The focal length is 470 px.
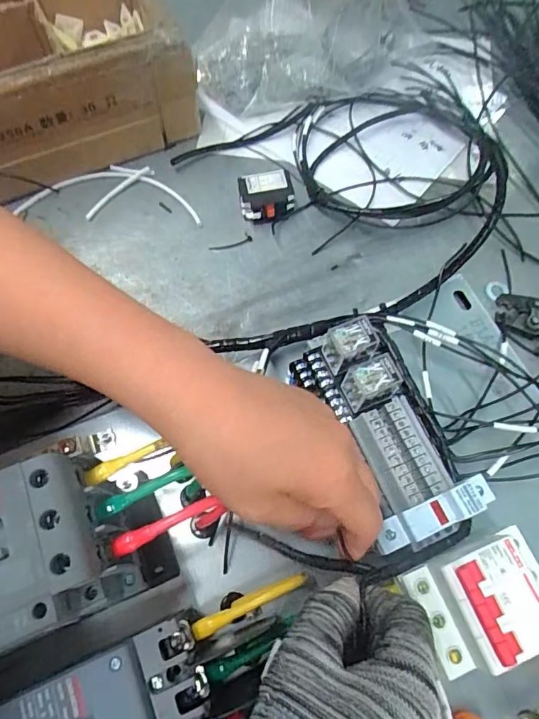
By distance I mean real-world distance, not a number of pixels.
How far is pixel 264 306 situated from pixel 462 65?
379mm

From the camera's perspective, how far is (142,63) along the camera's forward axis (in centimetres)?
38.6

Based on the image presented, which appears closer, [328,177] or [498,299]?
[498,299]

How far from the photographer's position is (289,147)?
46.4cm

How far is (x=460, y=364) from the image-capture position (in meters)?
0.378

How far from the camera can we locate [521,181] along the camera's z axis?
46.5 cm

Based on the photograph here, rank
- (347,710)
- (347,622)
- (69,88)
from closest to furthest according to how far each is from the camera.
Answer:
1. (347,710)
2. (347,622)
3. (69,88)

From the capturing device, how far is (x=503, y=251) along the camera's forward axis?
0.424m

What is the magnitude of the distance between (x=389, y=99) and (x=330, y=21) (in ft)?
0.365

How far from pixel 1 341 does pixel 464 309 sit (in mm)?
337

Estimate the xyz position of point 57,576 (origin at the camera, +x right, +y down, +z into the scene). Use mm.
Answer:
(-93, 95, 204)

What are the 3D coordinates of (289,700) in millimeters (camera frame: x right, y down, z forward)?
(8, 142, 194)

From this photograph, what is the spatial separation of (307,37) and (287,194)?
0.712 feet

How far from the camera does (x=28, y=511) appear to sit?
0.214 meters

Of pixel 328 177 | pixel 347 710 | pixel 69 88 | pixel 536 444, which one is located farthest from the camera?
pixel 328 177

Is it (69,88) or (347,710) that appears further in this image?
(69,88)

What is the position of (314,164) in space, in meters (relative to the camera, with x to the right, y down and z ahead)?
(0.044, -0.189, 0.453)

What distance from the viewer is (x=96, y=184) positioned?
44.7 cm

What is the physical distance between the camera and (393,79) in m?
0.502

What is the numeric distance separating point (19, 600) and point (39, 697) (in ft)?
0.210

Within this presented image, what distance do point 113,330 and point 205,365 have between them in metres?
0.049

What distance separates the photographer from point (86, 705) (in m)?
0.224

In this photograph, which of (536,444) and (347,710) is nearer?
(347,710)
